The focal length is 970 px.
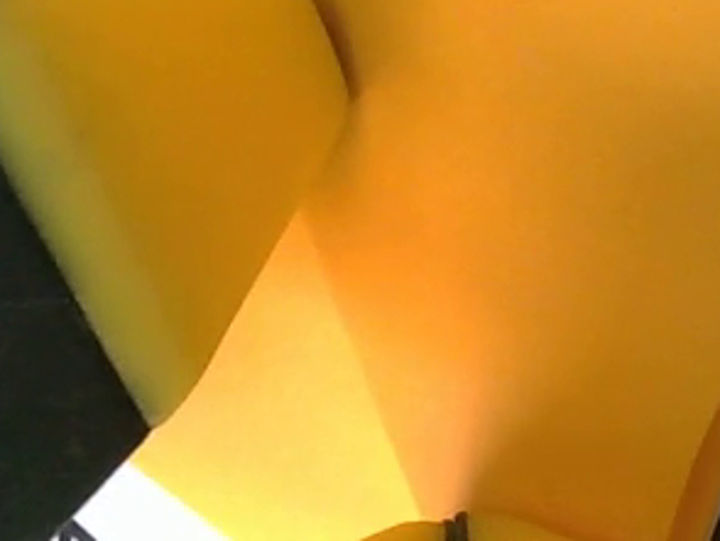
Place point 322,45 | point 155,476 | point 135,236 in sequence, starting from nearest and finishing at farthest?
point 135,236 → point 322,45 → point 155,476

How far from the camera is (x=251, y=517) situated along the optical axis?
0.13 m

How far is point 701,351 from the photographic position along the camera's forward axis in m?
0.08

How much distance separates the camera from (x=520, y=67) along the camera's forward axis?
0.08 m

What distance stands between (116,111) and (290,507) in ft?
0.22

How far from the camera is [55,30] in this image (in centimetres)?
6.7

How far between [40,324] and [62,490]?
13 millimetres

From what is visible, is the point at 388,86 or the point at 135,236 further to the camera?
the point at 388,86

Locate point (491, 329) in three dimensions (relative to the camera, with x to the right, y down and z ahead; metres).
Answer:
(0.013, 0.006, 0.094)

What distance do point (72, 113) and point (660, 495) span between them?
59 mm

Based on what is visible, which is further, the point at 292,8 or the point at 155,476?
the point at 155,476

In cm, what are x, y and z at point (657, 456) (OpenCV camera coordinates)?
(2.6, 1.6, 8.5)

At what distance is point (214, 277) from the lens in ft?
0.26

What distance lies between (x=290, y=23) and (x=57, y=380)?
38 millimetres

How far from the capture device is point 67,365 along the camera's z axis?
0.237 feet

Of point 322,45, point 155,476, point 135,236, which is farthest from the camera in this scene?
point 155,476

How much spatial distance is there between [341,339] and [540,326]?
0.03 metres

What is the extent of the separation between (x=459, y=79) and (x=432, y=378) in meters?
0.03

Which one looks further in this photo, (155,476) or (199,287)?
(155,476)

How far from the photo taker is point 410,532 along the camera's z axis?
8.7 cm

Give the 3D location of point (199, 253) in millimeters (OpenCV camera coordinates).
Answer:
(-12, -1, 77)

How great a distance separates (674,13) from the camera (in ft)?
0.24

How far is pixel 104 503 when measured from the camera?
158 mm
